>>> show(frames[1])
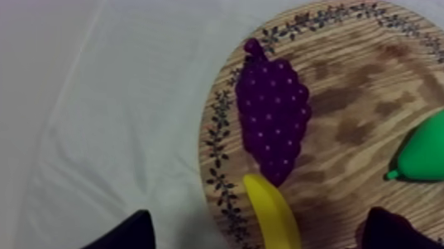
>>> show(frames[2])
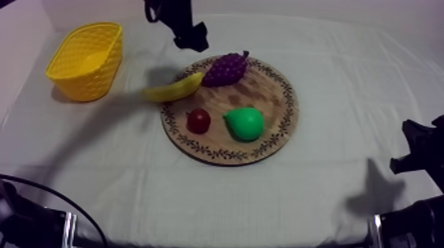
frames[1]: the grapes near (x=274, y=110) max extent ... 12cm
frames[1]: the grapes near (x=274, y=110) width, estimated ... 7cm
